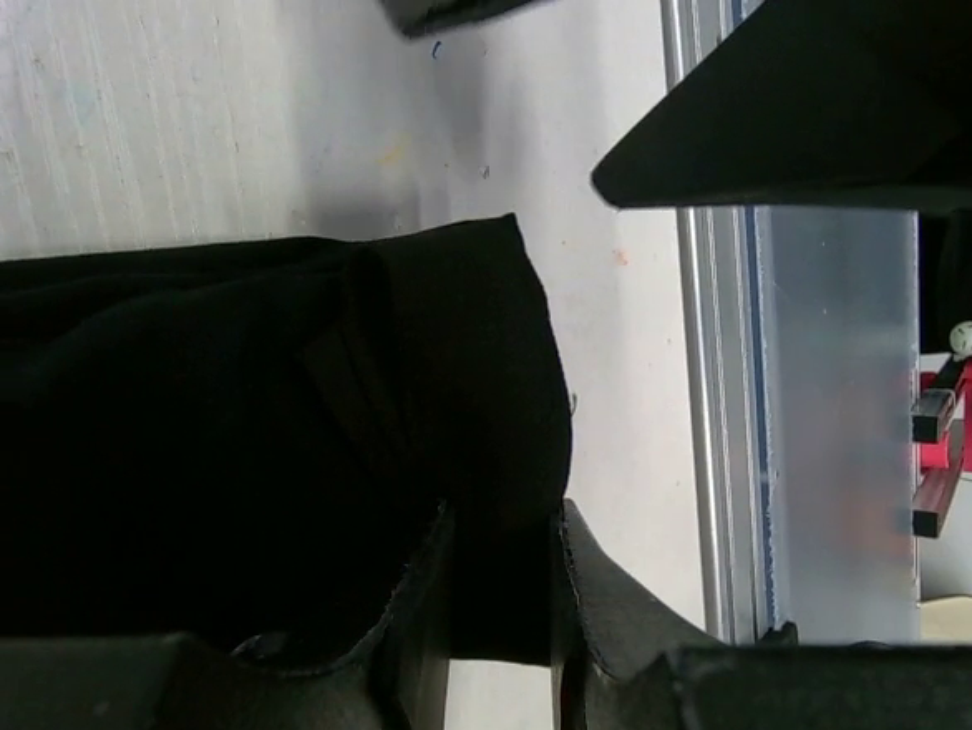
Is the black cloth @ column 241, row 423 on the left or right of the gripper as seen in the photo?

left

